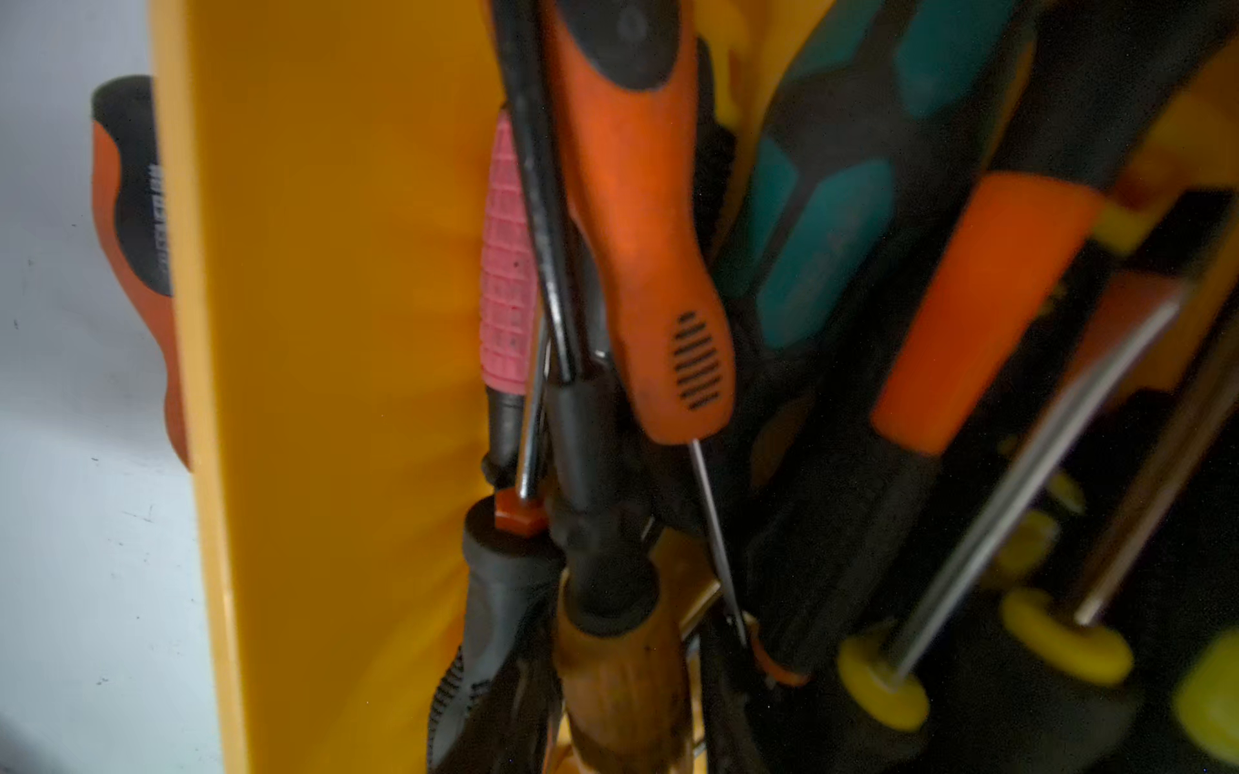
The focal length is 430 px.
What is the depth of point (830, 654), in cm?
7.4
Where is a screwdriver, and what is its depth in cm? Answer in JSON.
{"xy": [126, 175], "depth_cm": 9.5}
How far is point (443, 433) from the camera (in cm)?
8.9
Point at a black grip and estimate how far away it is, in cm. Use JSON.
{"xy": [854, 495], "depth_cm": 6.7}
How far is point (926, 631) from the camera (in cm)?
6.9
